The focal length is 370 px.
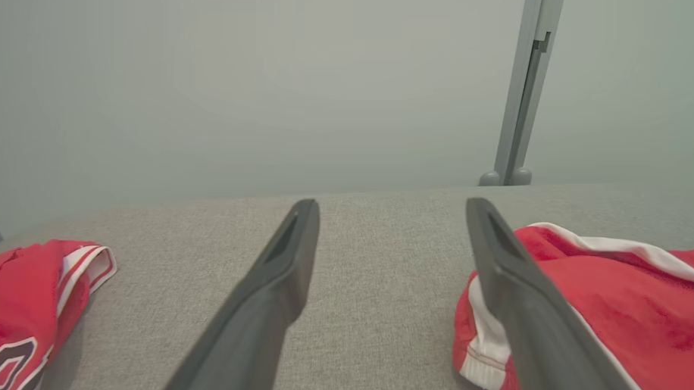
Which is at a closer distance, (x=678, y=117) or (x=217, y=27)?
(x=217, y=27)

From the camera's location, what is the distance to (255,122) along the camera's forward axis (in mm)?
659

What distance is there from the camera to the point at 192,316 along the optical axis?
0.27 meters

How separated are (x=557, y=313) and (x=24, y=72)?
78.4cm

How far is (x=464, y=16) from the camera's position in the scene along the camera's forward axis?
570 millimetres

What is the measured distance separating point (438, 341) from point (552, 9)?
601 mm

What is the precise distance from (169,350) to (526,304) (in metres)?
0.24

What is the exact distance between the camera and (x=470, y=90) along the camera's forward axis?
632 mm

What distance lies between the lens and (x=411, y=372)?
8.53 inches

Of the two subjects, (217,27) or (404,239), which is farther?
(217,27)

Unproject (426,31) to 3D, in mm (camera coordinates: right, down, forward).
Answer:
(128, -266, 582)

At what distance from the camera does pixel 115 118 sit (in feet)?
2.13

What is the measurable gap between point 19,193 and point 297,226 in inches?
32.81

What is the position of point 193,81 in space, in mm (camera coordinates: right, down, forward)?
(-240, -181, 622)

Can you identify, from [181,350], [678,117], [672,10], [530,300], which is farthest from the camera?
[678,117]

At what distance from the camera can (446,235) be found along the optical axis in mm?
332

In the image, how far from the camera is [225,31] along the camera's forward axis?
584mm

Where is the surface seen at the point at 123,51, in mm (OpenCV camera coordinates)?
(-334, -217, 597)

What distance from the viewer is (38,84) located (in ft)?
2.03

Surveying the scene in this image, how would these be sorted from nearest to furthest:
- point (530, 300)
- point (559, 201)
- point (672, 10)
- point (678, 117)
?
point (530, 300) < point (559, 201) < point (672, 10) < point (678, 117)

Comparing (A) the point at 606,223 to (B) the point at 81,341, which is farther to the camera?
(A) the point at 606,223

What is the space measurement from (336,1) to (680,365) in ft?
1.91

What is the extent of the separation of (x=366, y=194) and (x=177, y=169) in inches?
16.80
